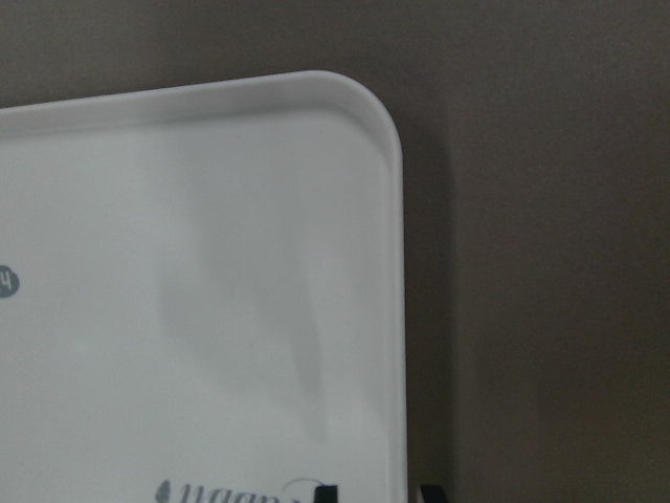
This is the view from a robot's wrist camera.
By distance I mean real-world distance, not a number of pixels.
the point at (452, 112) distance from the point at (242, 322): 11.4 cm
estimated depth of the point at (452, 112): 17.5 cm
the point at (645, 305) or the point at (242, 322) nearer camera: the point at (645, 305)
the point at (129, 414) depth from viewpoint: 20.4 cm
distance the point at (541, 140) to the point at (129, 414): 19.5 cm
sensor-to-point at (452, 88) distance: 17.5 cm
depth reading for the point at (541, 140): 16.7 cm
